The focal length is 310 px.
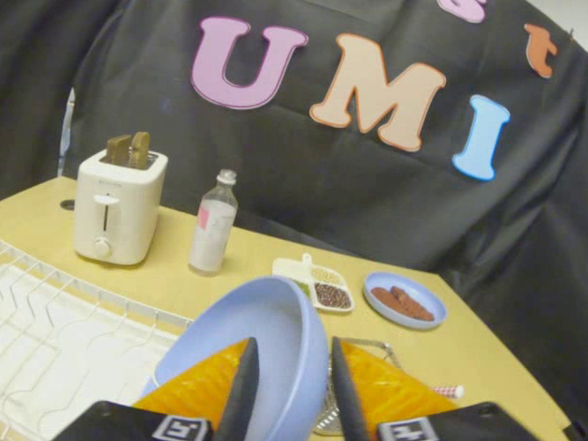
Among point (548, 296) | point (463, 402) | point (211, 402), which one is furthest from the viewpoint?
point (548, 296)

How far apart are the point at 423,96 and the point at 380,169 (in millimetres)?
291

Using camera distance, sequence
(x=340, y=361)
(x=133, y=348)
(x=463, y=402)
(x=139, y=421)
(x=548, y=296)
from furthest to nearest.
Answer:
1. (x=548, y=296)
2. (x=463, y=402)
3. (x=133, y=348)
4. (x=340, y=361)
5. (x=139, y=421)

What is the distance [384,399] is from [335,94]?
83.0 centimetres

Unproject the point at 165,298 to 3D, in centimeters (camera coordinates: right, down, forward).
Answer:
(-19.1, 13.2, 41.4)

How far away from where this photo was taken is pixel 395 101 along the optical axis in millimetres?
775

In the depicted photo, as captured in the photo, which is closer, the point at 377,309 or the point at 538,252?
the point at 377,309

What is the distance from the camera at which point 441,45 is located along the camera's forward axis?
2.349 feet

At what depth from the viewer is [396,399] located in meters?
0.084

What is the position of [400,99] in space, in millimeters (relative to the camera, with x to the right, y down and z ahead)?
(299, -397, 773)

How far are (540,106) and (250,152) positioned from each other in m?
1.050

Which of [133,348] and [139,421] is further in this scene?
[133,348]

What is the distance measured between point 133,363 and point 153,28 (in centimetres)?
95.2

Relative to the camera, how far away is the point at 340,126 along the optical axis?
0.798 meters

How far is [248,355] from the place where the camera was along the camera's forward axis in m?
0.125

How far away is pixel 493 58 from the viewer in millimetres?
724

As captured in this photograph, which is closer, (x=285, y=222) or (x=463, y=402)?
(x=463, y=402)

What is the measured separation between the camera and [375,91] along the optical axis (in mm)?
764

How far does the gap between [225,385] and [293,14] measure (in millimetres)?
948

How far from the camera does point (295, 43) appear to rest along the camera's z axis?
2.347ft

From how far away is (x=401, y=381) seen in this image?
9.6cm

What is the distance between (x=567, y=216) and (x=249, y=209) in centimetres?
109.1

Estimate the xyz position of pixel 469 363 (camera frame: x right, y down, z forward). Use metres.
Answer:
(0.322, 0.305, 0.439)
